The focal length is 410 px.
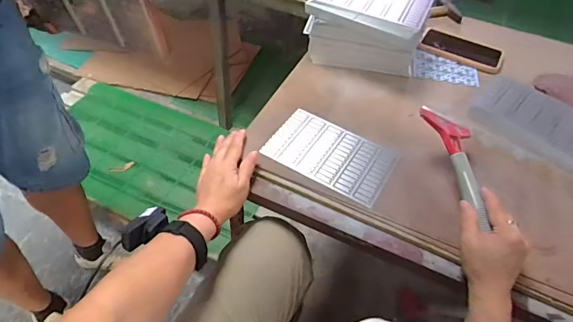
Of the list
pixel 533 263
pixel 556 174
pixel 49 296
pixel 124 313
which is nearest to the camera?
pixel 124 313

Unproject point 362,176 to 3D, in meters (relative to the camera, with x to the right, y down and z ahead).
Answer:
(0.115, 0.024, 0.617)

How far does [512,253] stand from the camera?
49.8 centimetres

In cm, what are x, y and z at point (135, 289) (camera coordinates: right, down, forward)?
(-15.2, 13.0, 41.0)

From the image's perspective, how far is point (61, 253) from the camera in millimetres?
1365

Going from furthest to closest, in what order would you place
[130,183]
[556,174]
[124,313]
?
[130,183], [556,174], [124,313]

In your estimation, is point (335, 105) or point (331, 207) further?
point (335, 105)

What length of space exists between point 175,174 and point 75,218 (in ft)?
1.267

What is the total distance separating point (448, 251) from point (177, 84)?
4.849 ft

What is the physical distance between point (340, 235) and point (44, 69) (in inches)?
25.27

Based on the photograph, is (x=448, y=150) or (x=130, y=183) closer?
(x=448, y=150)

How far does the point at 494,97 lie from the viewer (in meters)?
0.755

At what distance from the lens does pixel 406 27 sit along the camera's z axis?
2.235 feet

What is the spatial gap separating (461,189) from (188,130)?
3.719 feet

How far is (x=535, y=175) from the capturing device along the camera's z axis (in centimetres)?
64.7

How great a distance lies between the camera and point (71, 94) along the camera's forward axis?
5.551ft

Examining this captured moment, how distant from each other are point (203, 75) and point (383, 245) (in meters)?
1.342

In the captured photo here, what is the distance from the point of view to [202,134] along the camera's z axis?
1484mm

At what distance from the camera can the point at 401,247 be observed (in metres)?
0.563

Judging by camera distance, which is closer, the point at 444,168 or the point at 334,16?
the point at 444,168

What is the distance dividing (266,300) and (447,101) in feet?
1.531

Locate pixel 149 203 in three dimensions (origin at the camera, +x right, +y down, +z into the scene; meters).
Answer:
(-0.447, 0.140, 1.327)

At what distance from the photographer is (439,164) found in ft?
1.946
